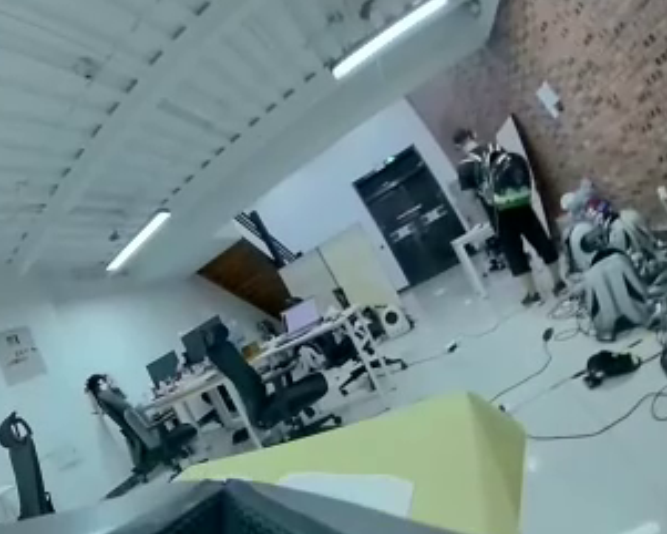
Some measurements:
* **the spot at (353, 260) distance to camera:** 606.1 cm
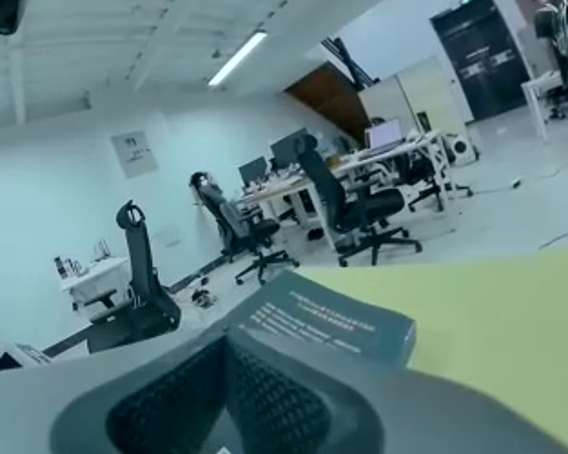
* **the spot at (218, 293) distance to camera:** 286.4 cm
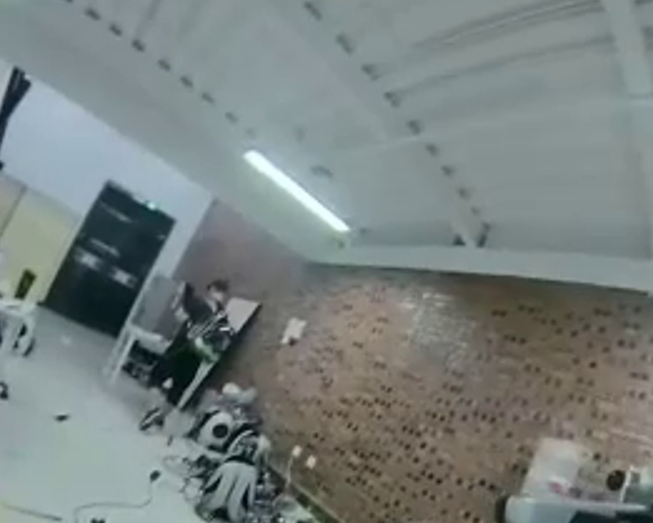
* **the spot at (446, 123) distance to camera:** 249.5 cm
